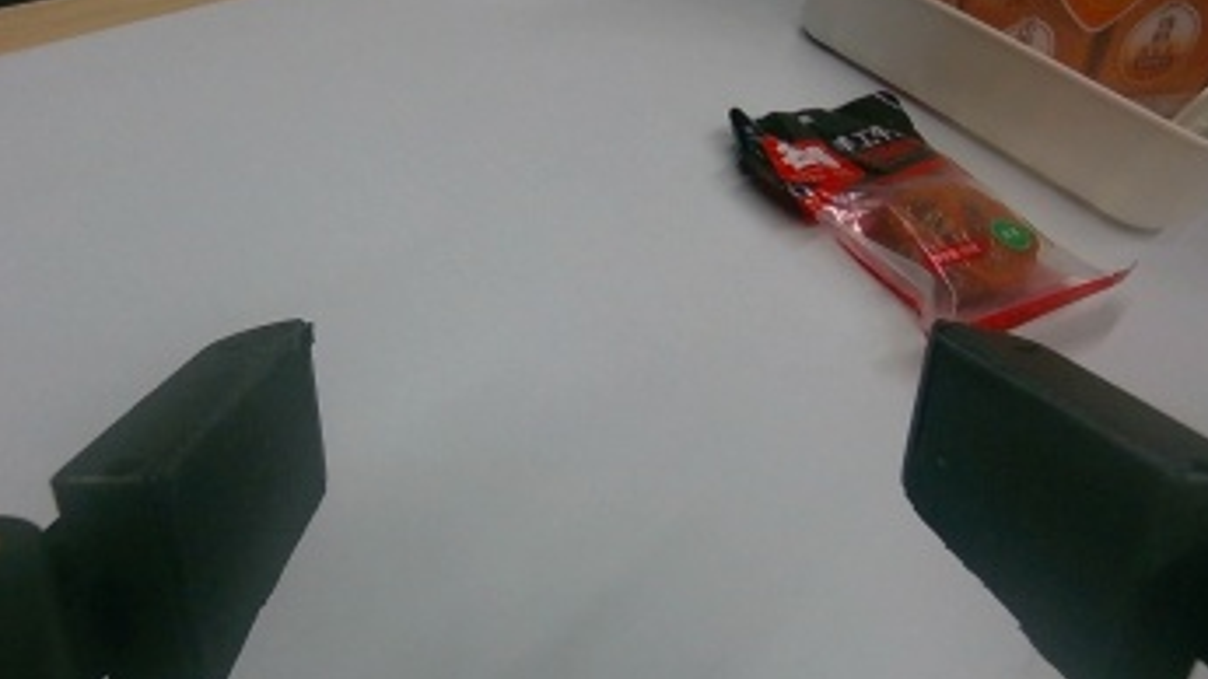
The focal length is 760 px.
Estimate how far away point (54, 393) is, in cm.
22.1
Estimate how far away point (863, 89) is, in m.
0.393
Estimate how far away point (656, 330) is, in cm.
27.0
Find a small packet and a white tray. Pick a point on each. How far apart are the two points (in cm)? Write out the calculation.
Small packet: at (842, 162), depth ~ 33.7 cm
White tray: at (1146, 166), depth ~ 32.4 cm
Offset in the image plane ~ 12.7 cm
Depth offset = 33.7 - 32.4 = 1.3 cm
Total distance = sqrt(offset in the image plane**2 + depth offset**2) = sqrt(12.7**2 + 1.3**2) = 12.8 cm
